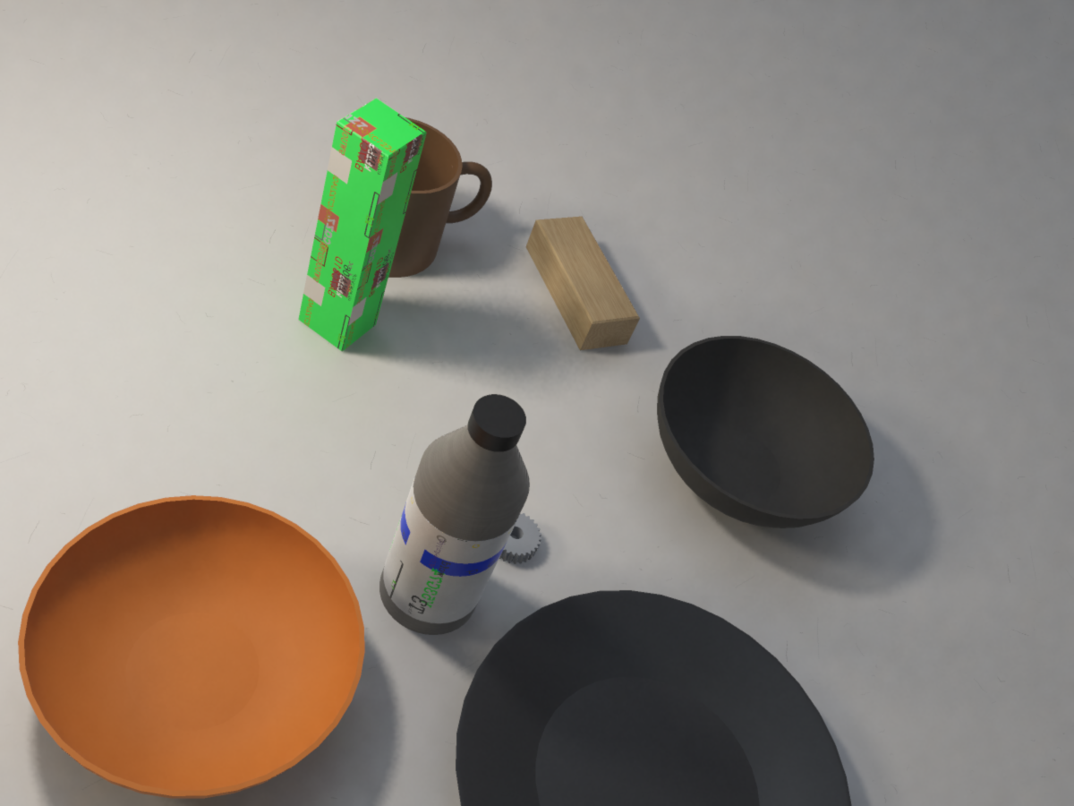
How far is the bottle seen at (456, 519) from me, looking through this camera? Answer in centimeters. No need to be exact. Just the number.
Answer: 69
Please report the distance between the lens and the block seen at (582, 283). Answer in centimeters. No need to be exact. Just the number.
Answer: 99
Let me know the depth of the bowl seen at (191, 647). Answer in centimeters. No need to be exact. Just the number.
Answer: 73
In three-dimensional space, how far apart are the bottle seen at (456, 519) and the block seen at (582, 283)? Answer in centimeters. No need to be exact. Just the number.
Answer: 34
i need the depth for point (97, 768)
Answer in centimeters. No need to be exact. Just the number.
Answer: 63
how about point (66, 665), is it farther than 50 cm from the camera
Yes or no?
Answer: Yes
